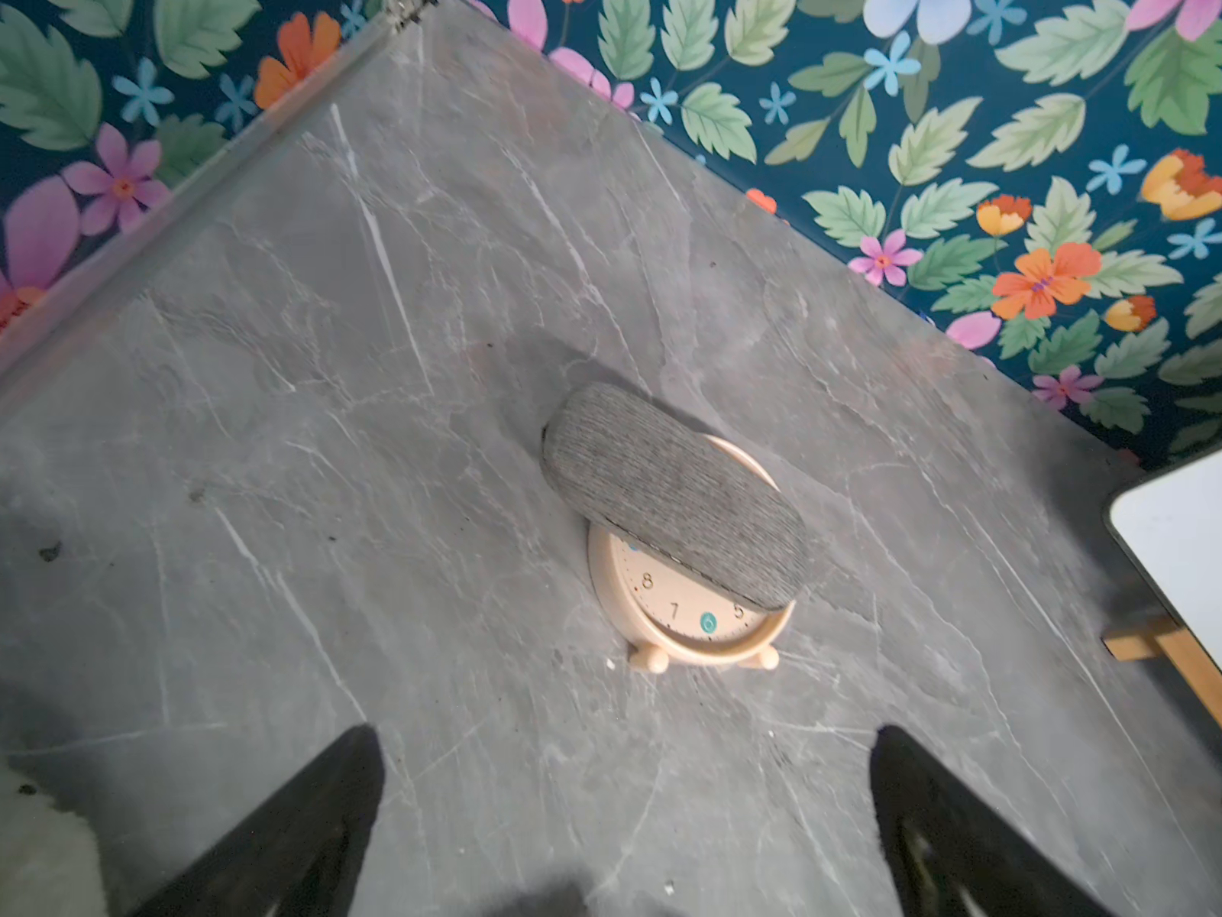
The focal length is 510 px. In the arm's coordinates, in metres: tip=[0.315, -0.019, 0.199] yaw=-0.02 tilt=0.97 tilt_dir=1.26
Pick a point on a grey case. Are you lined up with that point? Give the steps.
Grey case: at (670, 494)
Spot straight below the gripper: (490, 733)
Error right in the picture ≈ 0.062 m
Error up in the picture ≈ 0.097 m
Picture right, in the arm's axes = (cos(yaw), sin(yaw)) = (cos(-0.02), sin(-0.02)) = (1.000, -0.020)
Picture up, in the arm's axes = (-sin(yaw), cos(yaw)) = (0.020, 1.000)
Move = error right * picture right + error up * picture up = 0.062 * (1.000, -0.020) + 0.097 * (0.020, 1.000) = (0.064, 0.096) m
Target = tip + move = (0.315, -0.019) + (0.064, 0.096) = (0.379, 0.077) m
Length of the move = sqrt(0.064^2 + 0.096^2) = 0.115 m
Lined up (within 0.02 m)? 0.115 >= 0.02, so no
